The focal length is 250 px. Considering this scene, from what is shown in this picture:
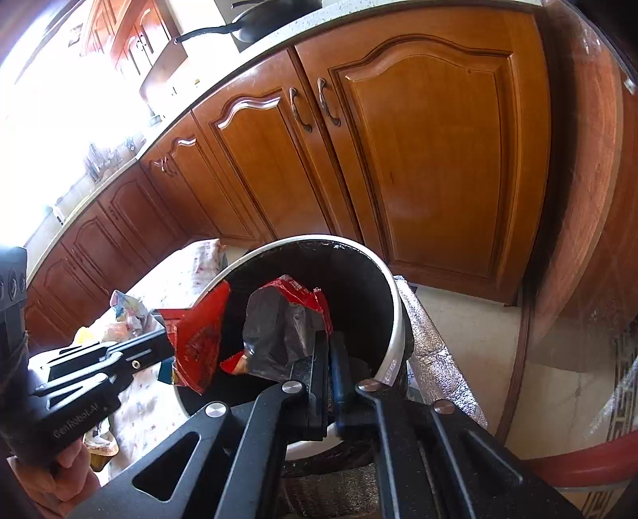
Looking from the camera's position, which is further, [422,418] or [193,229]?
[193,229]

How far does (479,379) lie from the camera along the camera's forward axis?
1.611 ft

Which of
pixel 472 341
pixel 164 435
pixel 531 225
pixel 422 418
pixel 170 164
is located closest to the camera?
pixel 422 418

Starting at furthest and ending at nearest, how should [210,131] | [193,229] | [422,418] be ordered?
[193,229], [210,131], [422,418]

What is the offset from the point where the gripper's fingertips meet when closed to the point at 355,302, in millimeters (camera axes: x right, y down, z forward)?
(30, -9, 112)

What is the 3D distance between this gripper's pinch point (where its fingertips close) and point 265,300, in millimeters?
40

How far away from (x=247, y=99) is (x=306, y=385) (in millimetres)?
645

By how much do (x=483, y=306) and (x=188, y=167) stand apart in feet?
3.955

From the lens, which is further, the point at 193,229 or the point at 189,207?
the point at 193,229

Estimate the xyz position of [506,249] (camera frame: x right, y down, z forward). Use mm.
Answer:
(417, -57, 448)

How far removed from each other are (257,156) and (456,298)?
0.719m

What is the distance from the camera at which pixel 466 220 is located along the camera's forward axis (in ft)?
1.516

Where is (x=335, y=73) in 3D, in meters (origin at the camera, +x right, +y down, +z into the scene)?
(0.023, -0.379, 0.351)

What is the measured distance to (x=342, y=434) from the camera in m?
0.065

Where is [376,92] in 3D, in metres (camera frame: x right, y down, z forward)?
(0.096, -0.330, 0.350)

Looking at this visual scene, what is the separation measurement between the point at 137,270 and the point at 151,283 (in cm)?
127.7

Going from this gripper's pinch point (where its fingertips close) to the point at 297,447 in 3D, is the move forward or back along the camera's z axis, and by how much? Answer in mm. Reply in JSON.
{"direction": "back", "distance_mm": 19}

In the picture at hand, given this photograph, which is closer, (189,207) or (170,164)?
(170,164)

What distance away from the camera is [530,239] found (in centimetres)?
39.3

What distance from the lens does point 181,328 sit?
0.149 m

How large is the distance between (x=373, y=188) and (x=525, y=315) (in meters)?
0.553

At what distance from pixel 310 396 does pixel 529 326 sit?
2.303ft

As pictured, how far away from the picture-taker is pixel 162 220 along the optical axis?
1.344 m

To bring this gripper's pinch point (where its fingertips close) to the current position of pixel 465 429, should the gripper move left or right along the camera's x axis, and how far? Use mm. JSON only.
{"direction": "right", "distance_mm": 42}

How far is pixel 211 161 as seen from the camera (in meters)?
0.751

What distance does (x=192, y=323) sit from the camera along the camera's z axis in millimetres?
158

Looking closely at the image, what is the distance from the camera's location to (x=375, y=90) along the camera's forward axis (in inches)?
13.75
